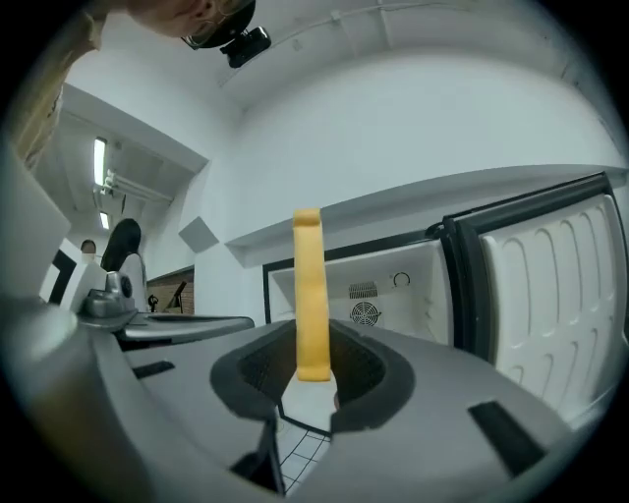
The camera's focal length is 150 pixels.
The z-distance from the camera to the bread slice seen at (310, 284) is 10cm.
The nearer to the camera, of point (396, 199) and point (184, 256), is point (396, 199).
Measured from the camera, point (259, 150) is 84cm away.
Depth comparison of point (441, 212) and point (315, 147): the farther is point (315, 147).
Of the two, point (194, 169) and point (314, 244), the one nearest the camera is point (314, 244).
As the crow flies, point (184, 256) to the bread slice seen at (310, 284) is 177cm.
